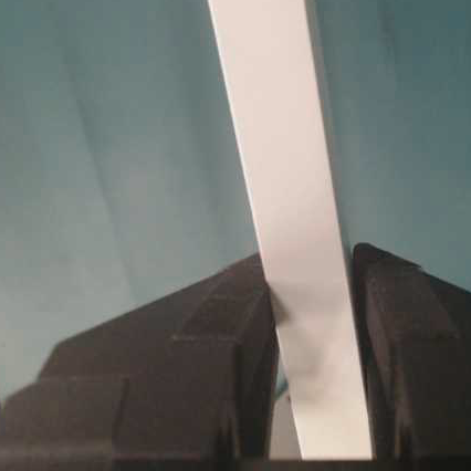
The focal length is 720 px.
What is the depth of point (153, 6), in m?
0.455
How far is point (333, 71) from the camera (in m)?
0.461
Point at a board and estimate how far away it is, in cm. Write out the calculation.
Pixel: (269, 107)
Endpoints: (250, 205), (333, 189)
Apparent size = √((333 − 250)² + (205 − 189)²) = 85 px
True size ≈ 1.4 cm
Distance from the camera = focal length × true size / apparent size = 720 × 1.4 / 85 = 11.9 cm
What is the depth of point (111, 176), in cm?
49.8
